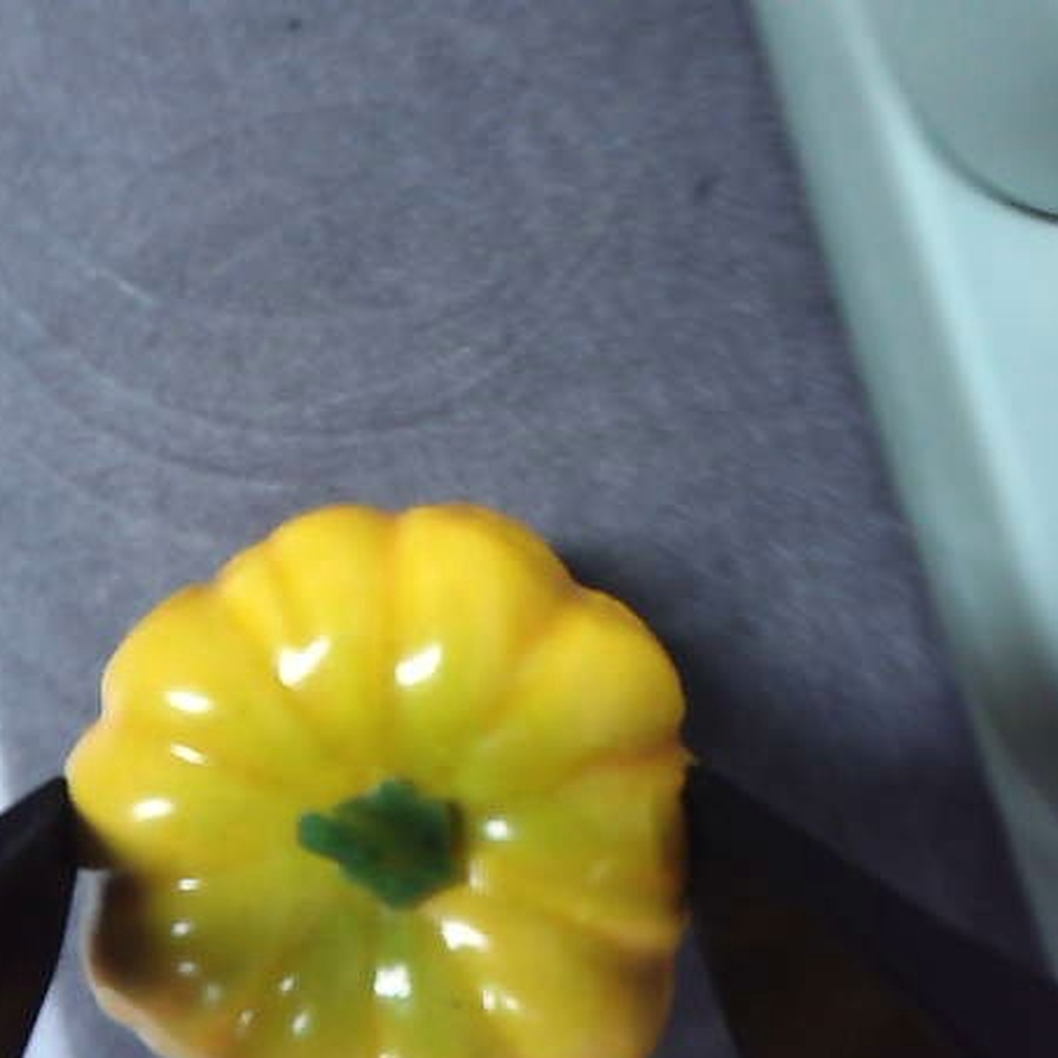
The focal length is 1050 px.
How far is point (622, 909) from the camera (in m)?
0.103
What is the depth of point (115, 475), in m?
0.185
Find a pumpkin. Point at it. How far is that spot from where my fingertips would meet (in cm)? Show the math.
Where the fingertips would meet: at (384, 810), depth ≈ 12.3 cm
Pumpkin: at (384, 678), depth ≈ 10.8 cm
Forward = object depth - fingertip depth = 10.8 - 12.3 = -1.5 cm
Right of the fingertips ≈ 0.0 cm
Down from the fingertips ≈ -1.7 cm
Total distance = sqrt(forward^2 + right^2 + down^2) = sqrt((-1.5)^2 + 0.0^2 + (-1.7)^2) = 2.3 cm
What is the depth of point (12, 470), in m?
0.187
